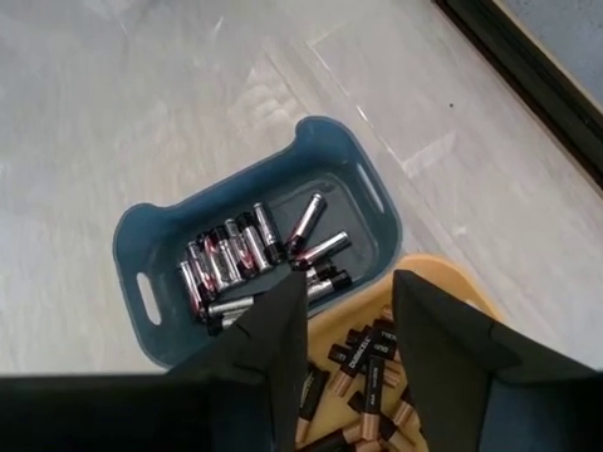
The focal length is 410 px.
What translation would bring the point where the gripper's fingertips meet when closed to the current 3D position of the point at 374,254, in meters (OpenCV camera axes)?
(0.035, 0.000, 0.153)

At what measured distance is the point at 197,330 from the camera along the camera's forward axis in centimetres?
26.7

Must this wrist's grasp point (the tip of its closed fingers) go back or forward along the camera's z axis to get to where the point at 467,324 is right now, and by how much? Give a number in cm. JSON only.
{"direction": "back", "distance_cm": 3.7}

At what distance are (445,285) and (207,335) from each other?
0.501 feet

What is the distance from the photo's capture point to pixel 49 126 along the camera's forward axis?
0.359 meters

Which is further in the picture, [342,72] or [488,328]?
[342,72]

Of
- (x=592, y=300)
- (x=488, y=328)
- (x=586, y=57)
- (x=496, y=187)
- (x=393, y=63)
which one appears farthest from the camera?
(x=586, y=57)

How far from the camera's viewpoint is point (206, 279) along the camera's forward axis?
27.7 cm

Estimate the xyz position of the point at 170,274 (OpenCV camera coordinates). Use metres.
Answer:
(-0.090, 0.033, 0.281)

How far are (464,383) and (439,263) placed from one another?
143 millimetres

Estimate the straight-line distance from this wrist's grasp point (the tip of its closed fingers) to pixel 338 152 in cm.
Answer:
16.2

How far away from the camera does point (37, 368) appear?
0.297 metres

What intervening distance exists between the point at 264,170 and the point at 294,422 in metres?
0.201

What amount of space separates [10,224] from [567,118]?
1.399 feet

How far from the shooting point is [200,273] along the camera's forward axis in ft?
0.915

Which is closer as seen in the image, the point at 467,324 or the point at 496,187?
the point at 467,324

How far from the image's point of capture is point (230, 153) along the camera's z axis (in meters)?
0.314

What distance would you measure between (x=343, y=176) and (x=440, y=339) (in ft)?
0.687

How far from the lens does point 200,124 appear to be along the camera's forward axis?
0.327 m

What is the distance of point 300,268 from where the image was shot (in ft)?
0.873

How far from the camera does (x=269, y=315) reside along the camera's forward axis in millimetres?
78

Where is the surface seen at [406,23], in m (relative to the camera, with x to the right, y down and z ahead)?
(0.083, -0.159, 0.314)

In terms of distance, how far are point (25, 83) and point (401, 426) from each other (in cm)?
42.6

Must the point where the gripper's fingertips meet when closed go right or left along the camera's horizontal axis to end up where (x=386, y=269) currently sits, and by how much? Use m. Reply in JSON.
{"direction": "right", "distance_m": 0.031}

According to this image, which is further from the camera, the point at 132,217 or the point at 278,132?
the point at 278,132

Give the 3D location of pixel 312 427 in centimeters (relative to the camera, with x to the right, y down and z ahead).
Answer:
(0.7, 12.1, 24.2)

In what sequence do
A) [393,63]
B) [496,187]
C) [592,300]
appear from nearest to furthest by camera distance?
[592,300], [496,187], [393,63]
